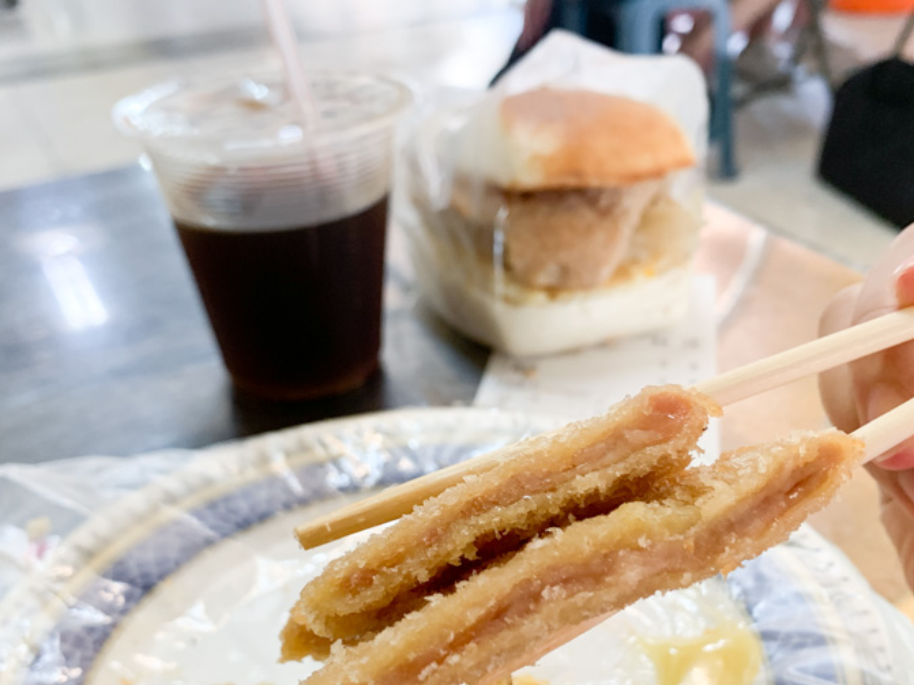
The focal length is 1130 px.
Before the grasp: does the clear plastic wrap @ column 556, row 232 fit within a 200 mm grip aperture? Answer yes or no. yes
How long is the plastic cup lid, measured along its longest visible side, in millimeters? 90 mm
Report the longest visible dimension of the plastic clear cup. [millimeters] 103 mm
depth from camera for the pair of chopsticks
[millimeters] 229 mm
